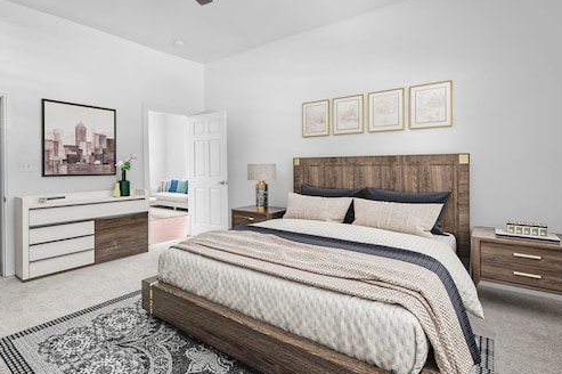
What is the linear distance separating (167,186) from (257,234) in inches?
274

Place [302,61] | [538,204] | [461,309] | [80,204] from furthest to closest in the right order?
[302,61] > [80,204] > [538,204] > [461,309]

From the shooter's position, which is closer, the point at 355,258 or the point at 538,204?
the point at 355,258

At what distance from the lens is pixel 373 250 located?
2.30 metres

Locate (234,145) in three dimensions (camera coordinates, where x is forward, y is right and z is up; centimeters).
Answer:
(509, -74, 66)

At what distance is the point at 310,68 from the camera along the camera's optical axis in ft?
13.8

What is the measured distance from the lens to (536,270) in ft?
8.20

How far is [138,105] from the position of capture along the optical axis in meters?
4.55

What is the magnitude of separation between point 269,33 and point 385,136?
2.05 metres

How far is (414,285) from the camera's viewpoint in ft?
5.37

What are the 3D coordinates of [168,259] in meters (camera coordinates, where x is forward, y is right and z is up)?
(2.36, -0.83, -0.52)

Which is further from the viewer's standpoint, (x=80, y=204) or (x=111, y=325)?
(x=80, y=204)

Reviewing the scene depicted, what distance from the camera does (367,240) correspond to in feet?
8.47

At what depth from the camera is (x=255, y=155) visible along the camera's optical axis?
4.83 meters

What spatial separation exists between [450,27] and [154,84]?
385cm

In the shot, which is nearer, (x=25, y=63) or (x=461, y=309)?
(x=461, y=309)

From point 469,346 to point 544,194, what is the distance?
6.20ft

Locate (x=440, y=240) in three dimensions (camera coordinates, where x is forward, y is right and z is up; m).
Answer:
(2.78, 1.31, -0.43)

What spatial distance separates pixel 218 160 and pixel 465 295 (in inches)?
149

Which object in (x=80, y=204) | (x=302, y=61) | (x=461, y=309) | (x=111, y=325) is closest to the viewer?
(x=461, y=309)

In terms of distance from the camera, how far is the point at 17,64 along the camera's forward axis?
336 centimetres

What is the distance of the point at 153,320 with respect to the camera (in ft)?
7.92

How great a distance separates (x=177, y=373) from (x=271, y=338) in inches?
23.9
